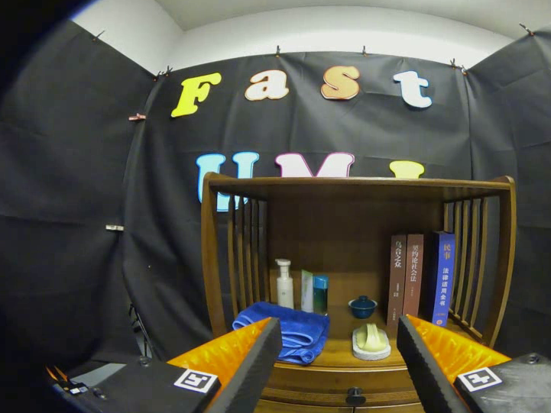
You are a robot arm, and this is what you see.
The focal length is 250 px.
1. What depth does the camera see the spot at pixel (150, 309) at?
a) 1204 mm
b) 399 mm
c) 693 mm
a) 1204 mm
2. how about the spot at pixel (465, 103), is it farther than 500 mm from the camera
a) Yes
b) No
a) Yes
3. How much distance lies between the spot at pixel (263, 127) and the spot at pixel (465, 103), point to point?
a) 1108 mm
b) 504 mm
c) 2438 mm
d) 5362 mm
a) 1108 mm
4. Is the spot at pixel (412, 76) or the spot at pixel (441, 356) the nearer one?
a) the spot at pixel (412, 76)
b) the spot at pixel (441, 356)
b) the spot at pixel (441, 356)
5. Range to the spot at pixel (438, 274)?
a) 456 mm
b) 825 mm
a) 456 mm
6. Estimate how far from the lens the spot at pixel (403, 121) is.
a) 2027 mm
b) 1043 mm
b) 1043 mm
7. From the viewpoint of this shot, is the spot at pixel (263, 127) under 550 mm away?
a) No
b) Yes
a) No
